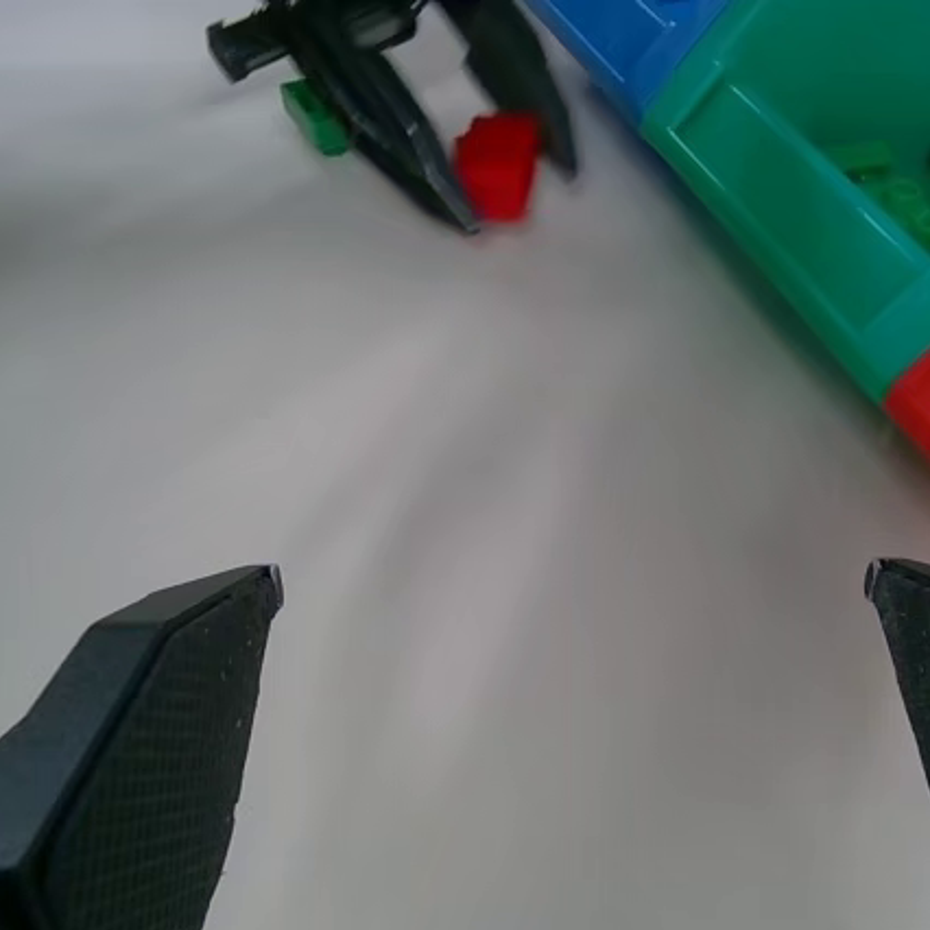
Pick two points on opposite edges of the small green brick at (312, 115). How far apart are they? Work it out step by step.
True span: about 3.0 cm
Opposite edges: (283, 83), (344, 151)
Span in pixels = sqrt((344 - 283)^2 + (151 - 83)^2) = 91 px
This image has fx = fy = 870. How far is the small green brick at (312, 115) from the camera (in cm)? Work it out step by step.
Distance = focal length * true span / span in pixels = 870 * 3.0 / 91 = 28.7 cm
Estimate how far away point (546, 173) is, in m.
0.287
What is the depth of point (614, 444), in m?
0.217
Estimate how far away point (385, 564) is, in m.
0.194
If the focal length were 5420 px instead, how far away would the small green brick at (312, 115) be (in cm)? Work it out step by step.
Distance = focal length * true span / span in pixels = 5420 * 3.0 / 91 = 178.7 cm
